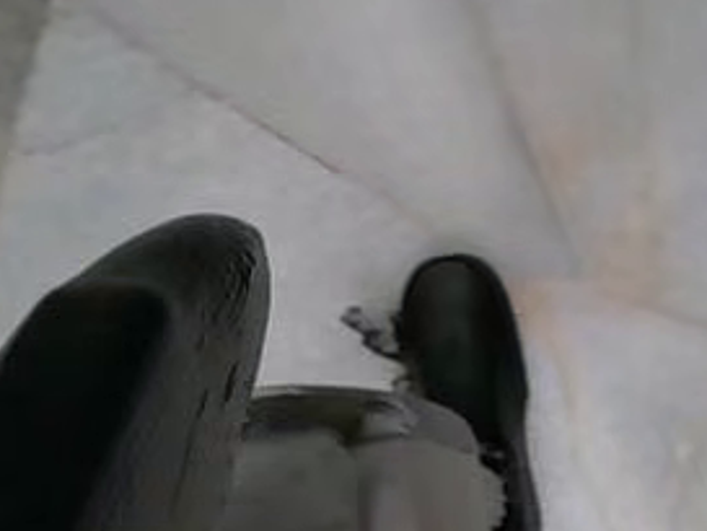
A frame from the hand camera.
1. How far apart are the spot at (x=550, y=384) and the spot at (x=591, y=306) in real space, point to point?
roughly 6 cm
2. Camera-to-spot at (x=477, y=86) range?
roughly 65 cm
3. Which is farther away in this picture, the spot at (x=120, y=382) or the spot at (x=255, y=37)?
the spot at (x=255, y=37)
4. Work out how far the spot at (x=120, y=382) is from the spot at (x=477, y=86).
roughly 60 cm
